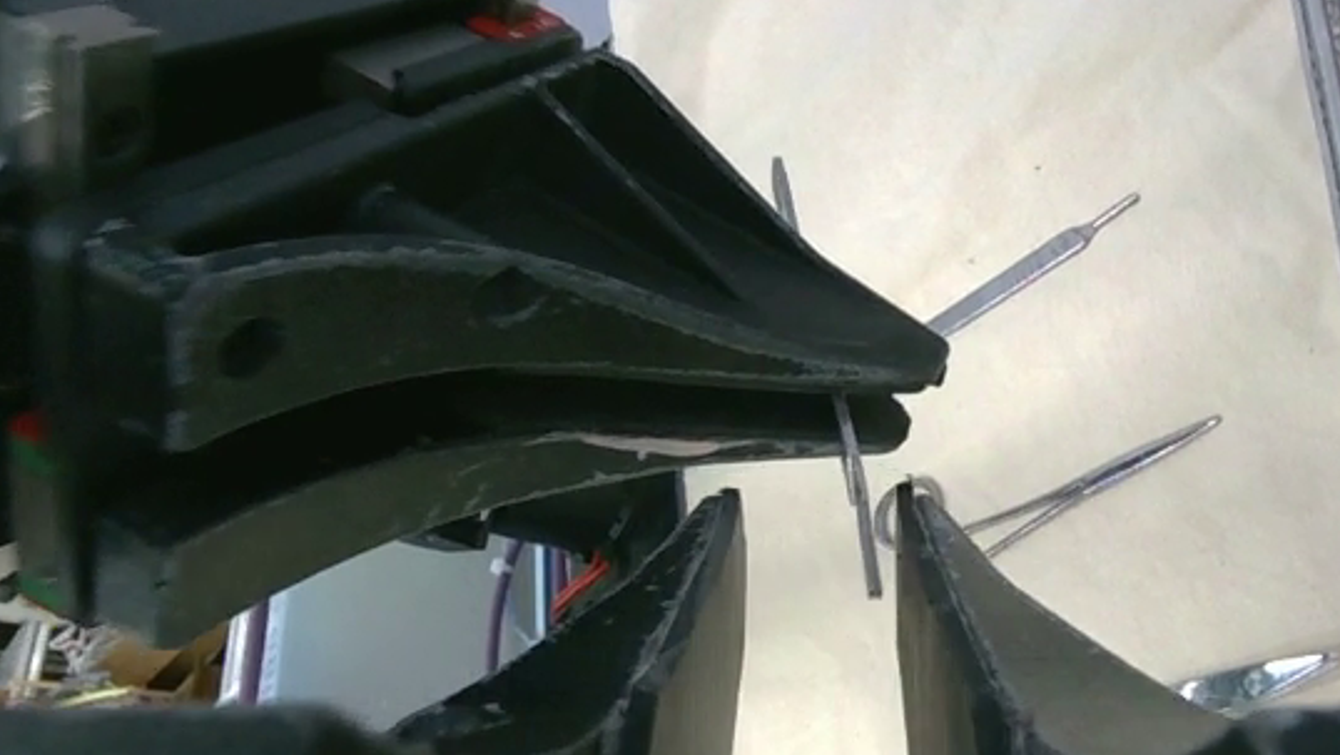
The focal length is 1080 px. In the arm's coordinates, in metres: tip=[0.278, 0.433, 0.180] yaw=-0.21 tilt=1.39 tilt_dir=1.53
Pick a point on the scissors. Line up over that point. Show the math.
Scissors: at (1154, 452)
Spot straight below the gripper: (1300, 674)
Error right in the image ≈ -0.028 m
Error up in the image ≈ 0.066 m
Image right, in the arm's axes = (cos(yaw), sin(yaw)) = (cos(-0.21), sin(-0.21)) = (0.978, -0.208)
Image up, in the arm's axes = (-sin(yaw), cos(yaw)) = (0.208, 0.978)
Move = error right · image right + error up · image up = -0.028 · (0.978, -0.208) + 0.066 · (0.208, 0.978) = (-0.014, 0.070) m
New position = tip + move = (0.278, 0.433) + (-0.014, 0.070) = (0.264, 0.503) m
Length of the move = √((-0.014)² + 0.070²) = 0.071 m
Lined up to begin with (within 0.02 m)? 0.071 ≥ 0.02, so no
